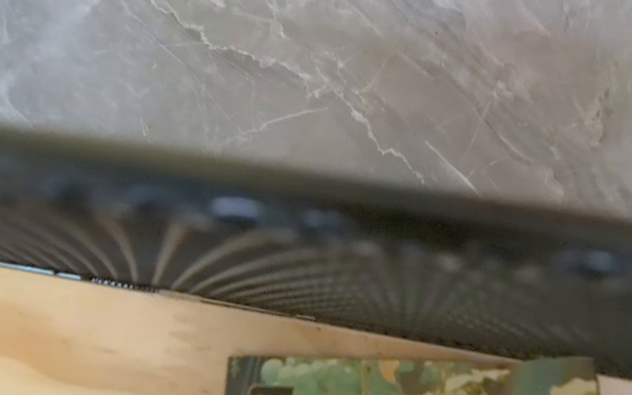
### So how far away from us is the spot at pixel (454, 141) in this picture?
~27.3 cm

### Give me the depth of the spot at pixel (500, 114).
~27.1 cm

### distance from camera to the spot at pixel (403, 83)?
~28.8 cm

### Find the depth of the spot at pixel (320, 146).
~28.9 cm

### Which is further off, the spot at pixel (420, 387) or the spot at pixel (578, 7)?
the spot at pixel (578, 7)

